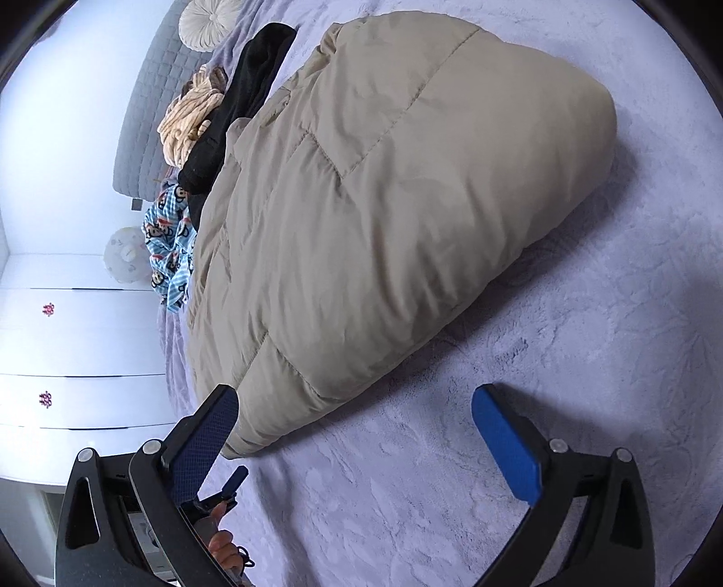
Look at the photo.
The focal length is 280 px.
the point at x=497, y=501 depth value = 101 millimetres
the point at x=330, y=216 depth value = 101 millimetres
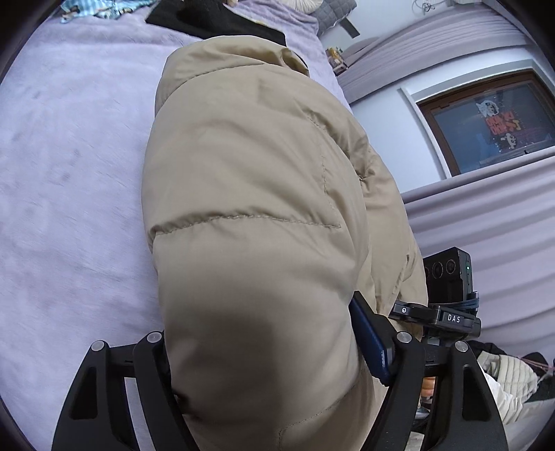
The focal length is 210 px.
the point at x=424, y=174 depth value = 1005 millimetres
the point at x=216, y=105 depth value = 98 millimetres
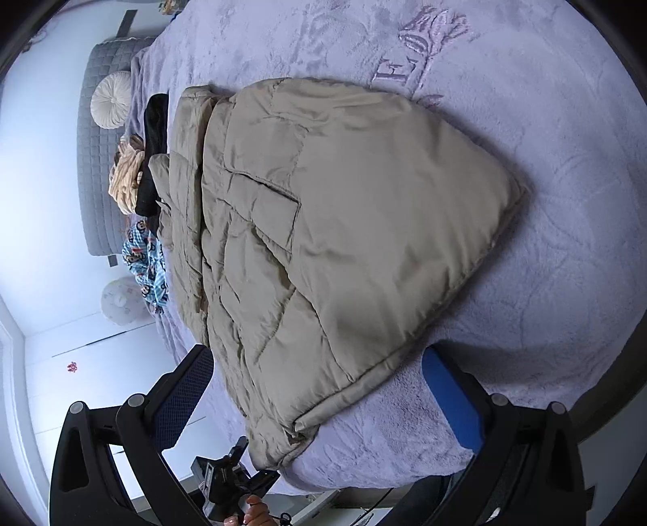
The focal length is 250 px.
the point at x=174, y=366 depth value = 2000 millimetres
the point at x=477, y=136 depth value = 82 millimetres
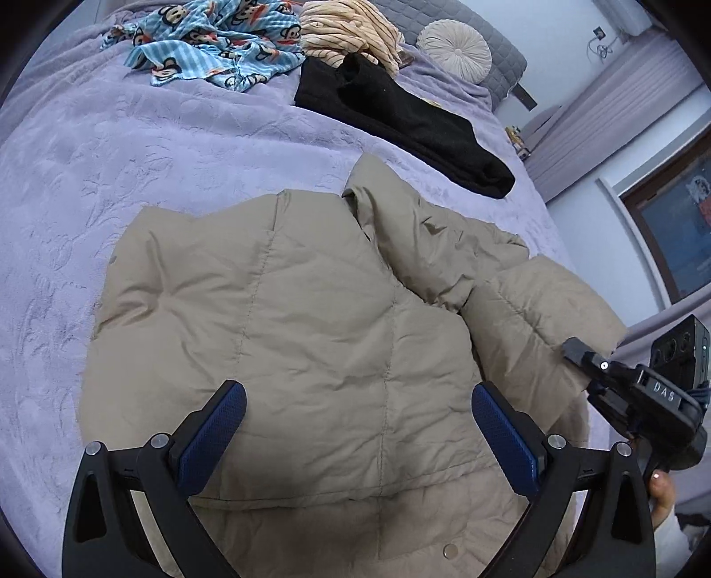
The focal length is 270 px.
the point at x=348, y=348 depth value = 171 millimetres
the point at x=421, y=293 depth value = 248 millimetres
